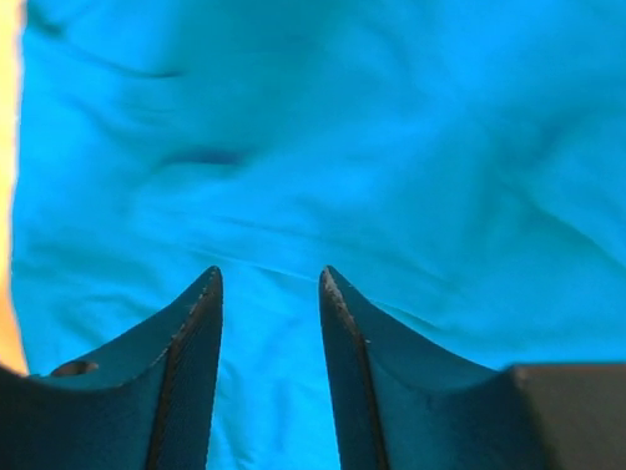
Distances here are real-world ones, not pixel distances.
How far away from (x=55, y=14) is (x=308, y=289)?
19.7cm

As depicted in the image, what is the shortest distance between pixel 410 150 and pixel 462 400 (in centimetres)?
19.4

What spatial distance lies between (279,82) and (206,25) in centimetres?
4.8

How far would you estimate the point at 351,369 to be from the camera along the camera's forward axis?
0.09m

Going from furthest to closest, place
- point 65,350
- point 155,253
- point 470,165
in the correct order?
point 65,350 > point 155,253 > point 470,165

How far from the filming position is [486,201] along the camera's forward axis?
0.747 ft

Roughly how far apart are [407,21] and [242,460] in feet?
0.80

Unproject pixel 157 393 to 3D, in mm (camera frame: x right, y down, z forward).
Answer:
(-22, 22, 67)

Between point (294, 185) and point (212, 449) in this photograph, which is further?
point (212, 449)

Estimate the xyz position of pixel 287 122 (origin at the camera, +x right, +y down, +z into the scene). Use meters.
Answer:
(-0.013, -0.055, 0.233)

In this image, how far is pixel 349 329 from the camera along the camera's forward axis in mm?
95

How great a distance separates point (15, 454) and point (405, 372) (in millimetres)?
51

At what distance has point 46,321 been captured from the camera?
27.5 centimetres

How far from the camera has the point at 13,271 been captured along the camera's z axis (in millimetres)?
272

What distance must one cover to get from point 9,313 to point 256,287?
0.16 metres

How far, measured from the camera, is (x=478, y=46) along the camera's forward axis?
212mm

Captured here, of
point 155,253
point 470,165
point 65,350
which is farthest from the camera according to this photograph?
point 65,350

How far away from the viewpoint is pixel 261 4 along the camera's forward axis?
0.23m

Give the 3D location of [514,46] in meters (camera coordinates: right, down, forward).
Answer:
(0.087, -0.081, 0.210)

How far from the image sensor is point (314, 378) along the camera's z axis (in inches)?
10.16

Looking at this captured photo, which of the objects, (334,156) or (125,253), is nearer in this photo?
(334,156)

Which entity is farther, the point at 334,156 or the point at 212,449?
the point at 212,449

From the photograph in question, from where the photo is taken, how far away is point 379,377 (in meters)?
0.07
